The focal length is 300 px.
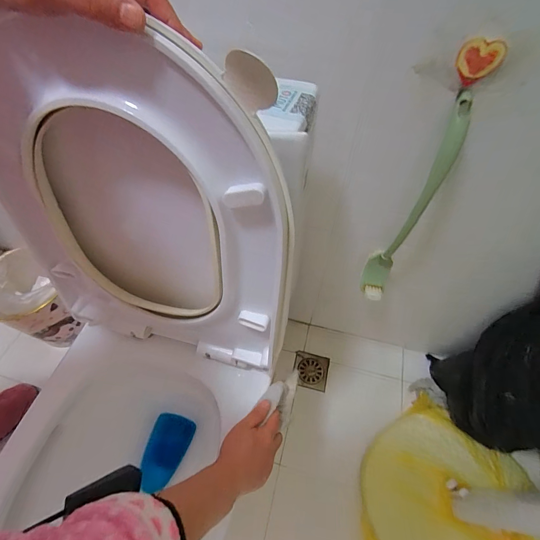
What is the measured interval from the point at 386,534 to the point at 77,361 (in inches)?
29.26

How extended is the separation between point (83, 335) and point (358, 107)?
605 mm

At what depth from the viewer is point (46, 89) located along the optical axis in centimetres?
25.7

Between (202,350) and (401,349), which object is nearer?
(202,350)

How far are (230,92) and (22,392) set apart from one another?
0.99m

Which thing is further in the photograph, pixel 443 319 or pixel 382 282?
pixel 443 319

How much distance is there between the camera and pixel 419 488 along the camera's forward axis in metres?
0.70

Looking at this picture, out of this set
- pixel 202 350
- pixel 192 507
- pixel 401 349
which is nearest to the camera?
pixel 192 507

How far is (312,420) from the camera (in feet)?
2.69

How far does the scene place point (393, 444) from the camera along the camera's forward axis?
0.77 meters

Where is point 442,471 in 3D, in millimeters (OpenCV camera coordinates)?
(404, 473, 711)

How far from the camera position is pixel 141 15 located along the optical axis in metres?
0.20

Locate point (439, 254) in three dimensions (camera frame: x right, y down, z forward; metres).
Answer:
(0.345, -0.032, 0.618)

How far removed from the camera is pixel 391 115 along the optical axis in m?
0.44

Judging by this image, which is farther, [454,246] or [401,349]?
[401,349]

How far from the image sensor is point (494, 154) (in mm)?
459

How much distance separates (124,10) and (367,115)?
360mm

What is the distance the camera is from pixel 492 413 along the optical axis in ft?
2.17

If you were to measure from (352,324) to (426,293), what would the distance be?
26.7 cm

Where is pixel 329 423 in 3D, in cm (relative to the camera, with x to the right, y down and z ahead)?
(15.8, 41.1, 81.1)

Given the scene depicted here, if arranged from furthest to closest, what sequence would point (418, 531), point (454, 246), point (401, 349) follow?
point (401, 349), point (418, 531), point (454, 246)

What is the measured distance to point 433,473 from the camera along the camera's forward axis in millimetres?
712

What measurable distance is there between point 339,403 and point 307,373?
0.12 m
